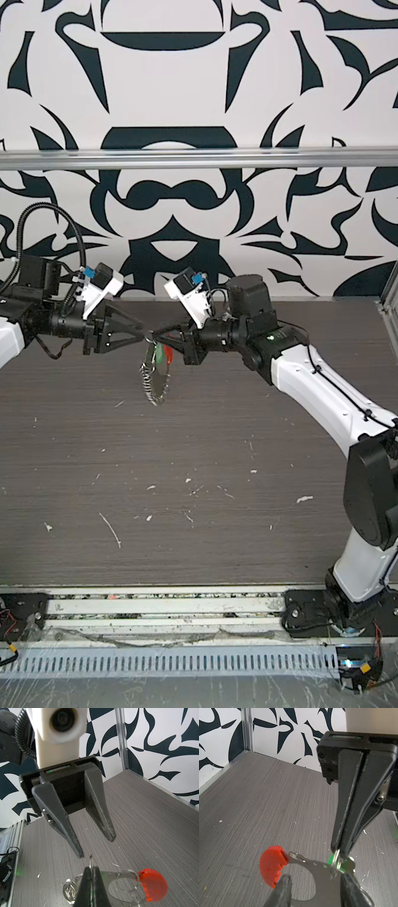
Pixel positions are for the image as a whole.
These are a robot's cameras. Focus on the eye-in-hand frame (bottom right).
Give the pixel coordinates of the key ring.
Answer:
(370, 899)

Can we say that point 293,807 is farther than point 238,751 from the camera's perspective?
No

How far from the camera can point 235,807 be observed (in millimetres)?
481

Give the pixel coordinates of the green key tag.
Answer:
(330, 860)

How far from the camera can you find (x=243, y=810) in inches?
18.79

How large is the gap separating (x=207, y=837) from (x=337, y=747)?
405mm

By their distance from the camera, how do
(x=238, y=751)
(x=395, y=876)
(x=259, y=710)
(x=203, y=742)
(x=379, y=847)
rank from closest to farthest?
(x=395, y=876) < (x=379, y=847) < (x=203, y=742) < (x=259, y=710) < (x=238, y=751)

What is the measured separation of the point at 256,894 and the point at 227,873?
81 mm

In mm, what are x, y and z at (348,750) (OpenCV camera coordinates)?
(43, -46, 117)

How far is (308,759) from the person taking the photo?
2.442 ft

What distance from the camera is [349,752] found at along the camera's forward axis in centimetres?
11.6

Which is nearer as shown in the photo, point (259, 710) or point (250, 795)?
point (250, 795)

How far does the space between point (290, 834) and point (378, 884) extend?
27.4cm

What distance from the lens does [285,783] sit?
1.988 ft

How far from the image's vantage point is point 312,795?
578mm

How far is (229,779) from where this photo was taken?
1.859 ft

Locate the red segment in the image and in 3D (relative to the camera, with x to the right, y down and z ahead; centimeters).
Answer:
(272,866), at (-2.2, 4.9, 13.4)

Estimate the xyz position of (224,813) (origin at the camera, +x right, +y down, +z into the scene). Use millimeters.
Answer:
(-217, 17, 459)

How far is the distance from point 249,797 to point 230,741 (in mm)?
277

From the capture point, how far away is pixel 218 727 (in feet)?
1.789
